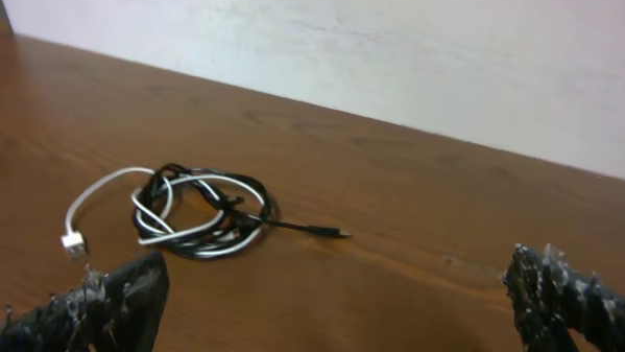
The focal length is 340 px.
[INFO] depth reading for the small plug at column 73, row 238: 0.30m
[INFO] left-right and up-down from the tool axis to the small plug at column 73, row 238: left 0.23m, then down 0.12m
